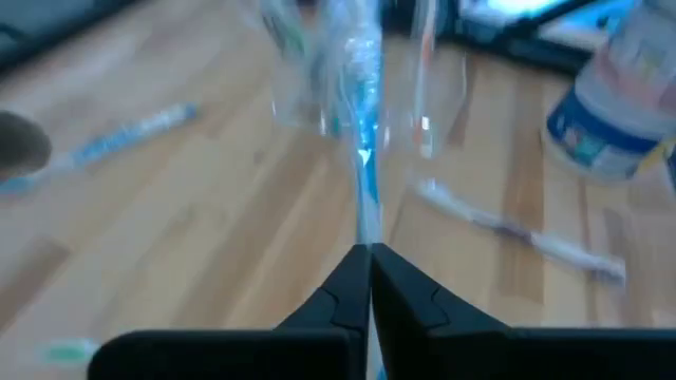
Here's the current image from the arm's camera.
the depth at point column 228, row 258? A rough figure will do. Spell it out.
=> twenty-seven centimetres
Judge whether point column 210, row 116 lies more than 20 centimetres away from the camera. Yes or no?
=> yes
Say how far point column 266, row 260 is from point column 242, row 153. A rough figure will do. Spell it out.
=> twelve centimetres
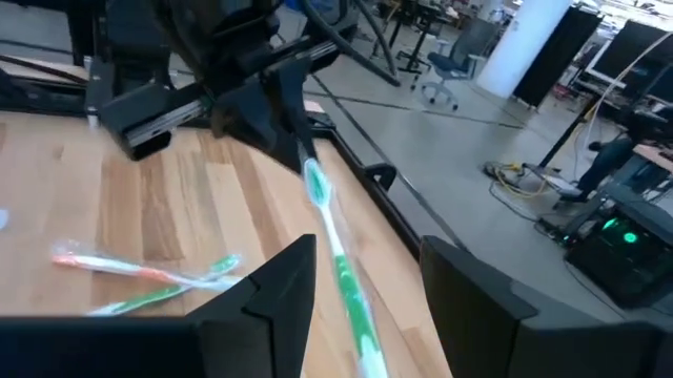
the depth at point column 183, row 164? A rough figure will do. Spell it out.
=> fifty centimetres
Judge whether point column 325, row 97 lies more than 470 centimetres away from the camera. Yes or no?
=> no
Say how far point column 183, row 164 is from point column 598, row 120. A rough figure will do. Spell it out.
=> three hundred sixty-eight centimetres
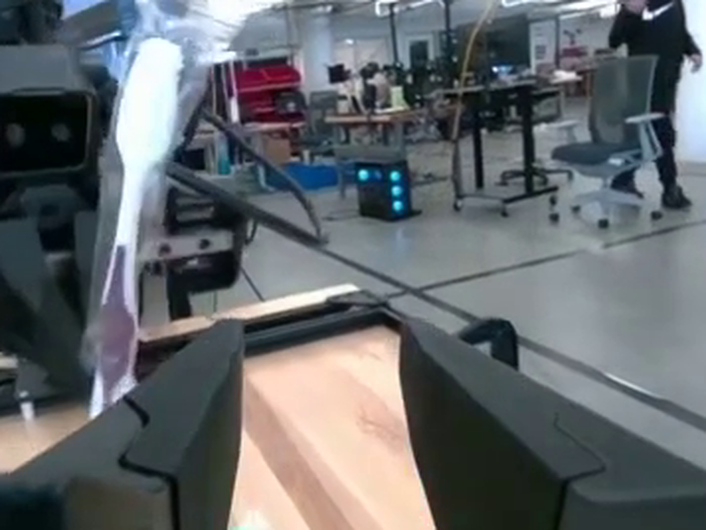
the depth at point column 105, row 374? A rough figure will do. Spell it out.
=> twenty centimetres
Judge whether point column 558, row 226 lies more than 930 centimetres away from the camera. Yes or no?
=> no
Say how far point column 163, row 178 is from point column 105, row 374. A rough figure will do. Spell it out.
=> seven centimetres
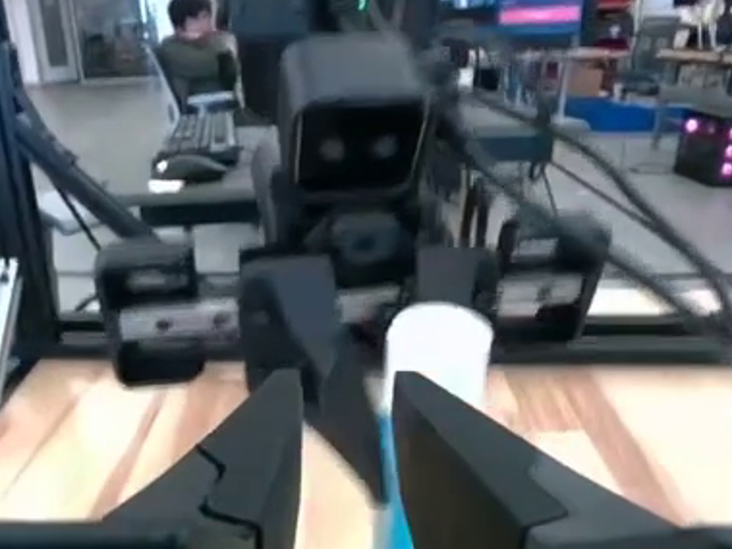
the depth at point column 281, row 519? A rough figure will do. Spell it out.
=> seven centimetres
Judge whether point column 628, row 145 lies more than 1000 centimetres away from the camera. Yes or no?
=> no
Say how far point column 236, row 383 is from point column 337, row 462. A rough figure will do. Spell it out.
=> fourteen centimetres
